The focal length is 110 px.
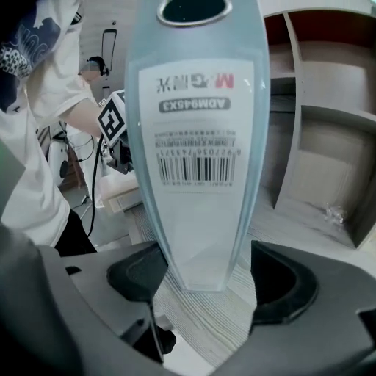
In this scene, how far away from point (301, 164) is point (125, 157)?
18.22 inches

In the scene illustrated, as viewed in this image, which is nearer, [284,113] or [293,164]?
[293,164]

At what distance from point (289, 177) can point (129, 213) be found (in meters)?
0.42

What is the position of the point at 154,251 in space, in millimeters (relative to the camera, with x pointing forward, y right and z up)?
(74, -25, -45)

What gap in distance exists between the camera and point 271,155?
0.32 metres

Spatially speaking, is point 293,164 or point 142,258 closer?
point 142,258

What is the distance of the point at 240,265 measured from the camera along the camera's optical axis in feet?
0.49

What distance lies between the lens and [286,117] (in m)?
0.22

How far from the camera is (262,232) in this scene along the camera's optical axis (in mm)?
198

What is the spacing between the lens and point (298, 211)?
21.9 cm

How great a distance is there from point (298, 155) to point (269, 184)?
0.497 ft

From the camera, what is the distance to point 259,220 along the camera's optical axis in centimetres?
22.9

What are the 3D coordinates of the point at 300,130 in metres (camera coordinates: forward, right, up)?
(0.156, 0.246, 0.133)

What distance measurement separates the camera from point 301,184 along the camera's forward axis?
0.814 feet

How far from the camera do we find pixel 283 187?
0.21 metres

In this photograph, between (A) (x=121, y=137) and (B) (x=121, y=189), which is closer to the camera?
(A) (x=121, y=137)

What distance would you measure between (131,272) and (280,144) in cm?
44.8

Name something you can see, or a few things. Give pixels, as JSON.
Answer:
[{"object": "blue box", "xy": [198, 146]}]
